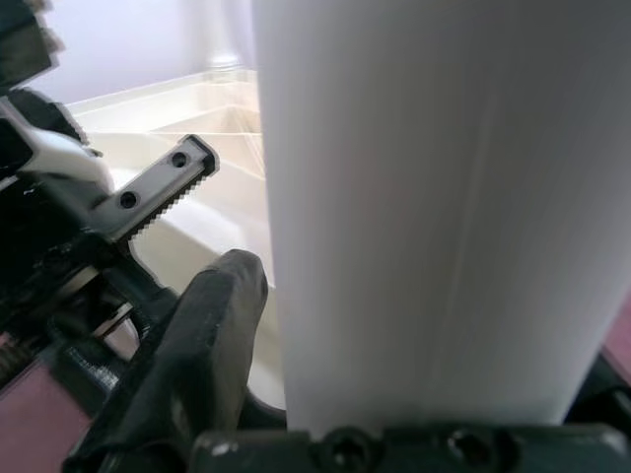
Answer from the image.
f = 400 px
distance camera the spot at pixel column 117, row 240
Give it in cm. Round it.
13
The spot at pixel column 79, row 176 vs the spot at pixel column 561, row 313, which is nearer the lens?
spot at pixel column 561, row 313
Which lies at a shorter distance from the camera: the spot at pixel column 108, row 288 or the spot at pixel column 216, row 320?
spot at pixel column 216, row 320
